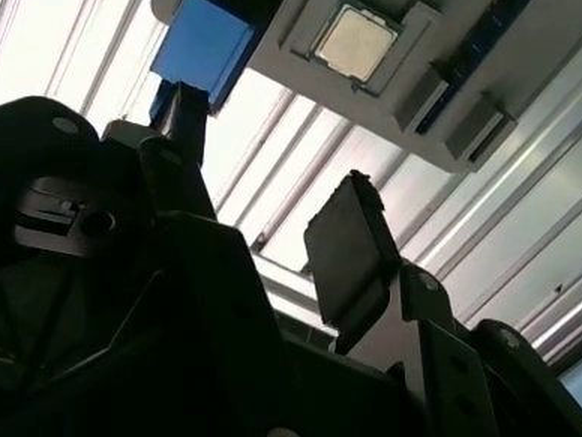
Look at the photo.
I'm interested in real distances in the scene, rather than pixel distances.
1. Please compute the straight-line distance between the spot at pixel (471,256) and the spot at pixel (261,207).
~14.6 centimeters
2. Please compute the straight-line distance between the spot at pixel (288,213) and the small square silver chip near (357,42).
~12.6 centimeters
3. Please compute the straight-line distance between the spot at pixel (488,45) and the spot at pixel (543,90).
~6.9 centimeters
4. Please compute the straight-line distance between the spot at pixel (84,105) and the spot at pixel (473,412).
~30.9 centimeters
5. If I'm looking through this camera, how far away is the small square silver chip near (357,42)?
~30.8 centimeters
